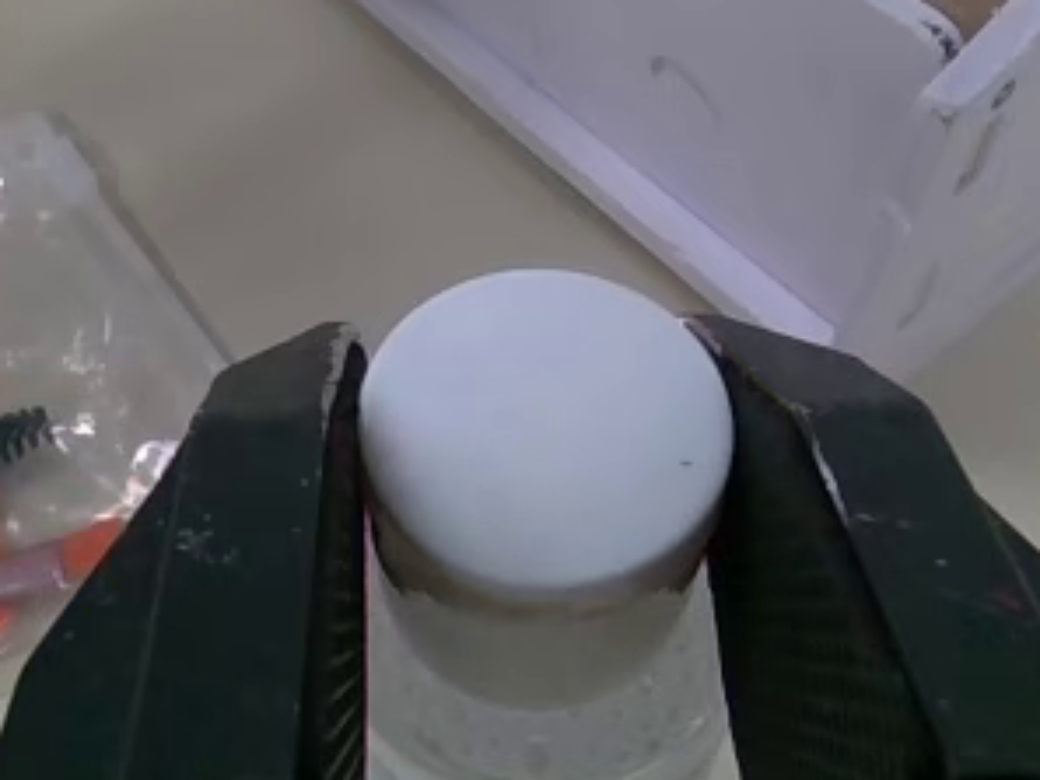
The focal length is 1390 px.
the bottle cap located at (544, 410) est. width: 2.1 cm.
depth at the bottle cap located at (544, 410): 8.6 cm.
